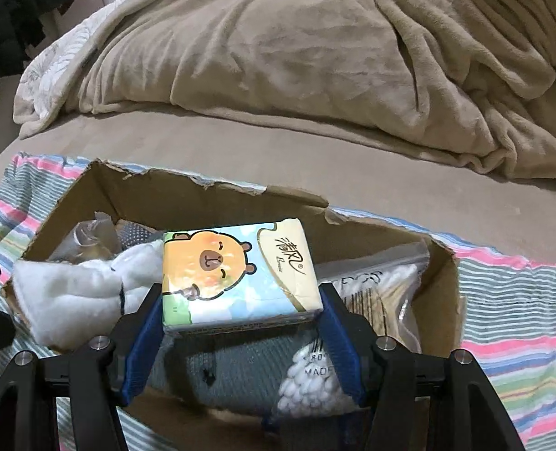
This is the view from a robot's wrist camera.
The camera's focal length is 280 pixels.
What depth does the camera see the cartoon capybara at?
0.110 meters

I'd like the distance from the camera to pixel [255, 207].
0.156 meters

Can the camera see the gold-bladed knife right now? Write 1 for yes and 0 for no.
0

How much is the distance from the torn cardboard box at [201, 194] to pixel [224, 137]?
0.204 meters

